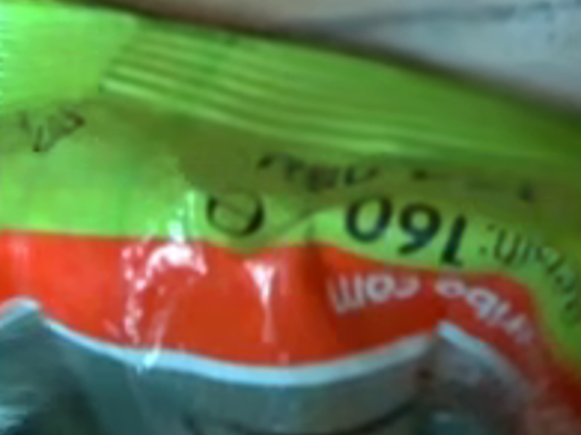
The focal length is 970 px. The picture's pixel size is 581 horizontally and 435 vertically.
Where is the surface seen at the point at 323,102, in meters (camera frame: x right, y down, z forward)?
(0.003, -0.011, 0.088)

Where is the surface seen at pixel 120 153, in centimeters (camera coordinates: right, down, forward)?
(-1.5, -0.6, 8.4)

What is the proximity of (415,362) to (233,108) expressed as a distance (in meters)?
0.028

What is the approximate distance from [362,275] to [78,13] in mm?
42

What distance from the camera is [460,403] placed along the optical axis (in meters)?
0.081

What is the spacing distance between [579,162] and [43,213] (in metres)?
0.046

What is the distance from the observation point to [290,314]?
78mm

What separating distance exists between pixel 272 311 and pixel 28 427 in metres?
0.028

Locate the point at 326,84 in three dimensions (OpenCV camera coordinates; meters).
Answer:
(0.003, -0.012, 0.089)

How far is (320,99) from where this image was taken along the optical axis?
0.290 ft

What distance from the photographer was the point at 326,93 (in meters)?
0.088

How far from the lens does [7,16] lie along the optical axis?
97 mm

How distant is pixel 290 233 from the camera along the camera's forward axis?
0.077m

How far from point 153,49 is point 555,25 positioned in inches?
1.50

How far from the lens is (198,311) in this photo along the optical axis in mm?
80

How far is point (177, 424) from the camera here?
86 mm

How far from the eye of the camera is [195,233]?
0.079 metres

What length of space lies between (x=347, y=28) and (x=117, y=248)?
29 millimetres
